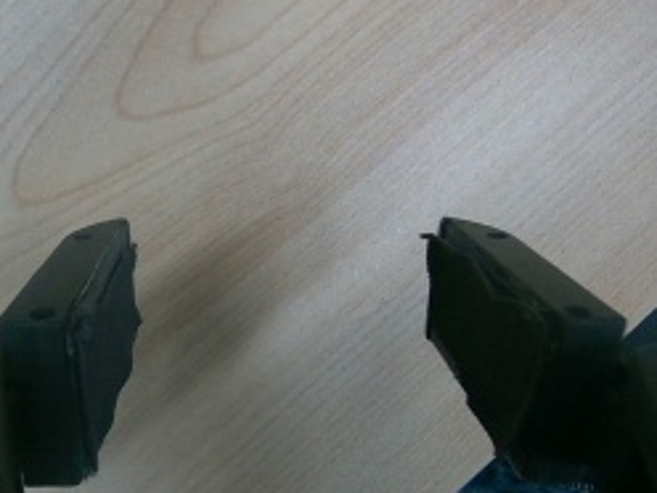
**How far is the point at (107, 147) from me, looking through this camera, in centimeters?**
12.4 centimeters

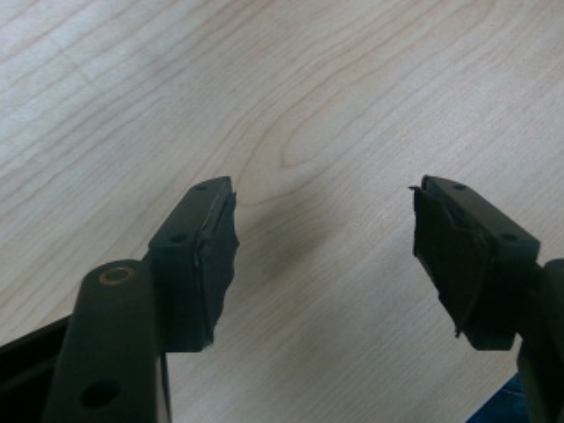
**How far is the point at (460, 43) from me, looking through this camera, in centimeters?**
14.4 centimeters

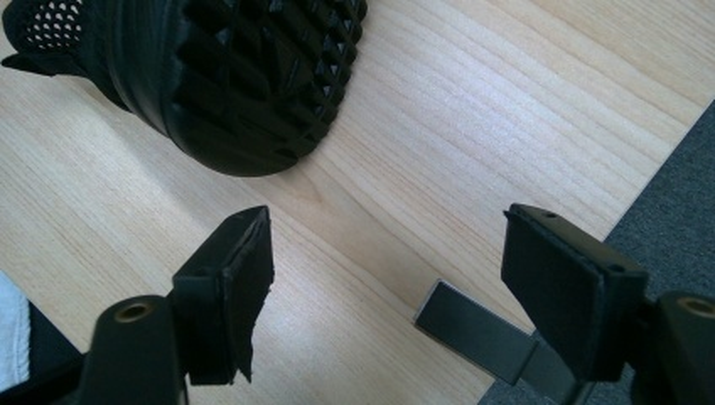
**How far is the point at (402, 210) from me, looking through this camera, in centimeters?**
15.8 centimeters

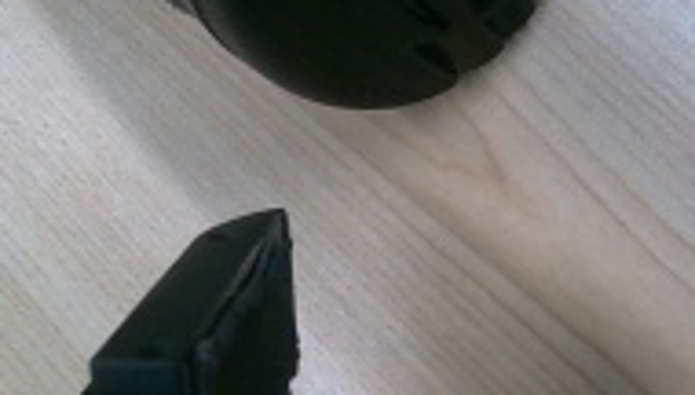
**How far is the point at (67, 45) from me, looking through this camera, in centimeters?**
16.7 centimeters

